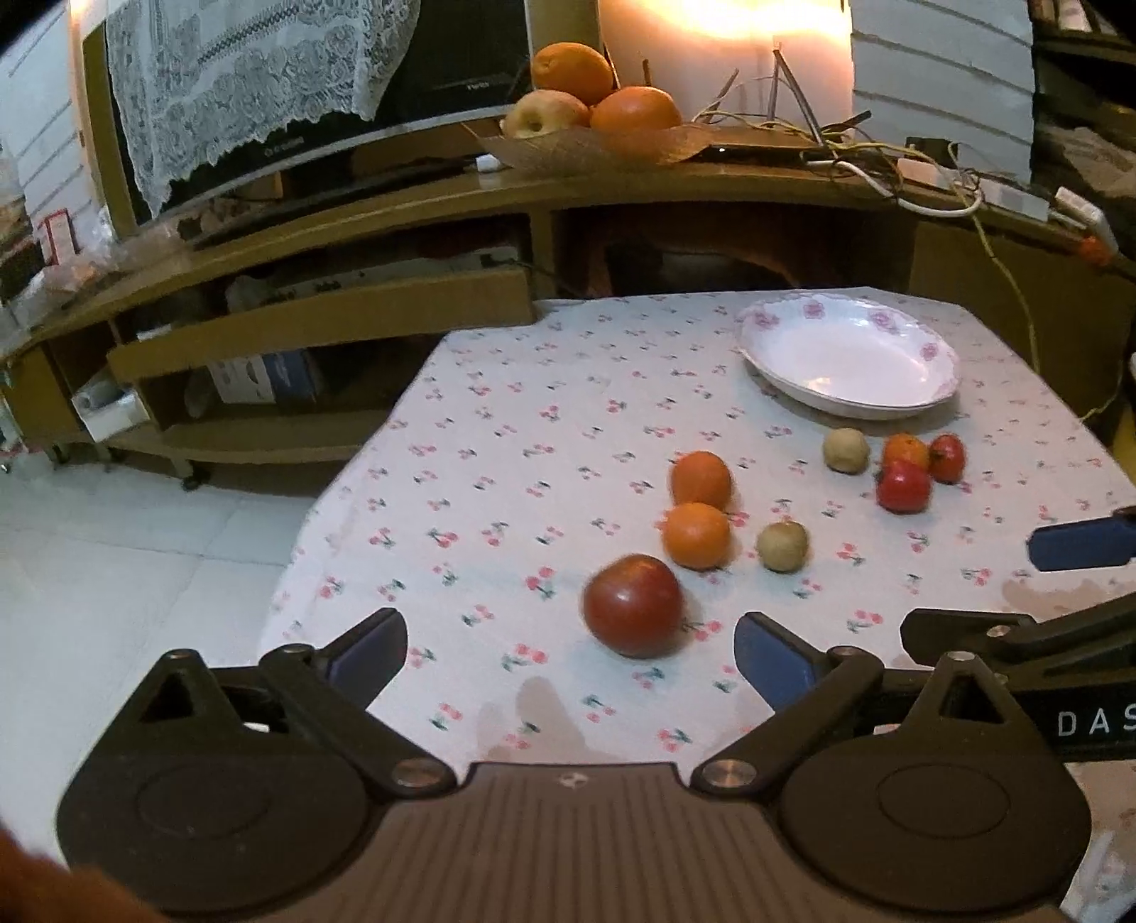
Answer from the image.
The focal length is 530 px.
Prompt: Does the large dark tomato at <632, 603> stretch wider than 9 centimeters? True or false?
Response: False

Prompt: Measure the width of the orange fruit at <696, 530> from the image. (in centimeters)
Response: Something like 3 centimeters.

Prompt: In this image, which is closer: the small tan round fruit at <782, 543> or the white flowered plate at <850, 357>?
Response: The small tan round fruit, it seems.

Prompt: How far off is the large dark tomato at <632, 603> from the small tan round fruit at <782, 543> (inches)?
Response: My estimate is 3 inches.

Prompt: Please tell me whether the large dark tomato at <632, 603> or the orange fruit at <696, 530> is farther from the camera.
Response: That's the orange fruit.

